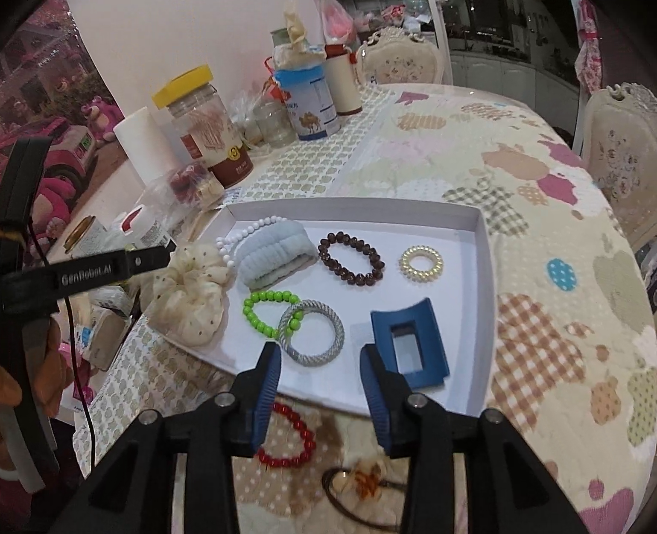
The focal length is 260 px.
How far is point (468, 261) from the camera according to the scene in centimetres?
23.6

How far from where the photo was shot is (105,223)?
0.362 metres

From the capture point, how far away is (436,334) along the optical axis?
0.167 m

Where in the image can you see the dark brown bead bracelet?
[351, 258]

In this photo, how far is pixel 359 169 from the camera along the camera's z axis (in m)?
0.392

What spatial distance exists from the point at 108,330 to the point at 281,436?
31.4 centimetres

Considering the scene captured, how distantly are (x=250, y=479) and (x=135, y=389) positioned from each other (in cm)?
19.5

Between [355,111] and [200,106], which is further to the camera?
[355,111]

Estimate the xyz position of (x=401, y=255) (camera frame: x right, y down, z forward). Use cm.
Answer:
(7.4, -1.3, 26.1)

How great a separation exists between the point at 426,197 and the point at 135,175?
0.535 meters

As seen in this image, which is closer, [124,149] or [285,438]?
[285,438]

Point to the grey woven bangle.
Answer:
[314, 333]

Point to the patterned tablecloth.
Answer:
[564, 290]

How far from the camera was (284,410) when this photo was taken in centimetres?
18.4

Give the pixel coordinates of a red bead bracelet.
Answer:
(293, 439)

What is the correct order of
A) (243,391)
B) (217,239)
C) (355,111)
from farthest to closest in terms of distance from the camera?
(355,111)
(217,239)
(243,391)

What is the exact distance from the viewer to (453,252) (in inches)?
9.74

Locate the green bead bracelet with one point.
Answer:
[265,309]

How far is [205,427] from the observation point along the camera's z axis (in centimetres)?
5.9

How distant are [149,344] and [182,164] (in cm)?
36.4

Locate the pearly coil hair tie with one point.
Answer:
(421,264)

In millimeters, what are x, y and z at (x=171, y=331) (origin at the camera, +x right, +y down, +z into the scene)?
(-177, 71, 250)

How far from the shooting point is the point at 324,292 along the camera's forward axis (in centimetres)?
25.4
